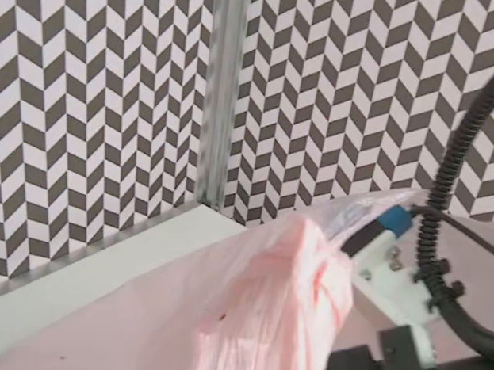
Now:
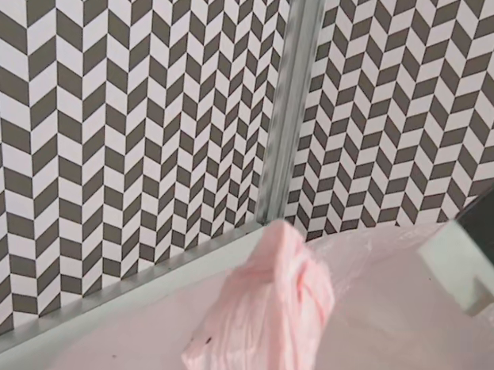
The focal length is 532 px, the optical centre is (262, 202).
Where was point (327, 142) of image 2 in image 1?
[261, 118]
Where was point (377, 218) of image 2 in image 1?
[313, 192]
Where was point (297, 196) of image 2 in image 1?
[236, 174]
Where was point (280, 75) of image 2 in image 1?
[220, 50]
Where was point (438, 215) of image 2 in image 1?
[370, 185]
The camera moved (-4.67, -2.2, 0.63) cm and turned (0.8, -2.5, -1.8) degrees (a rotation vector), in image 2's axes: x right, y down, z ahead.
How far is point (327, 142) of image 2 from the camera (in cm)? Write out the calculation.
Same point in image 1: (261, 118)
Lens distortion: small, but non-square pixels can throw off triangulation
Depth by eye ≈ 70.8 cm
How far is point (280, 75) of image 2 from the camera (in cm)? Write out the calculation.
Same point in image 1: (220, 50)
Lens distortion: small, but non-square pixels can throw off triangulation
Depth by eye ≈ 68.4 cm
